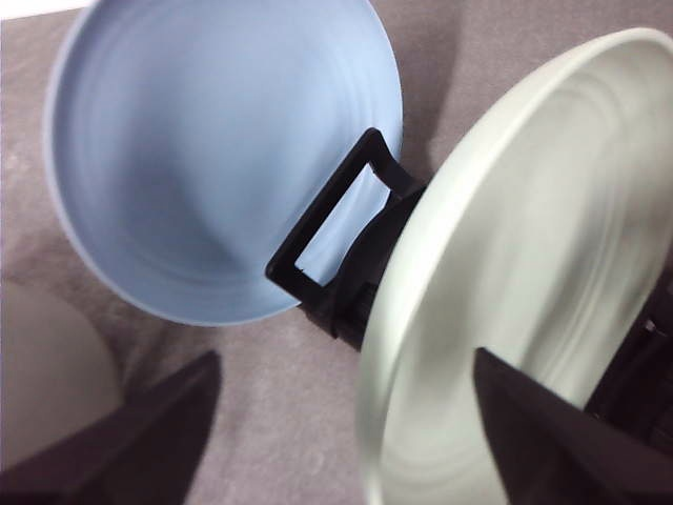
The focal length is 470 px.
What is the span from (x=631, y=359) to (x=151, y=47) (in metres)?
0.274

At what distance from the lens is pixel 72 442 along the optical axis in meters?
0.080

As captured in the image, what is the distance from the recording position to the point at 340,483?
279 millimetres

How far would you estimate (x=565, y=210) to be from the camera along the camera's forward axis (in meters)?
0.192

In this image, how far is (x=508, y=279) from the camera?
185 millimetres

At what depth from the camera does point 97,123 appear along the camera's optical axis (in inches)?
8.31

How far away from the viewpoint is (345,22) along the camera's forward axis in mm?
263

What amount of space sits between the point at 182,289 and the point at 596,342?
20.9cm

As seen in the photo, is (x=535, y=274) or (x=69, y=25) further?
(x=69, y=25)

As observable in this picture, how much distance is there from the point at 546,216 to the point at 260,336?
0.212 meters

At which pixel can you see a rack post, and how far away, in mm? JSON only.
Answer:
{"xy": [337, 221], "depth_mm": 301}

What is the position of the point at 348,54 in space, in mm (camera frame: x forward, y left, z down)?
(276, -2, -114)

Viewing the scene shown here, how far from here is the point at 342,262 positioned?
0.303m

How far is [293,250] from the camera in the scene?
0.263m

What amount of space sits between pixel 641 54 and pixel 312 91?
0.581ft

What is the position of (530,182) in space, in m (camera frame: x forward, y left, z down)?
(0.167, -0.065, -0.024)

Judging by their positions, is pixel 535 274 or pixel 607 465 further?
pixel 535 274

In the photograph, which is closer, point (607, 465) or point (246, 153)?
point (607, 465)
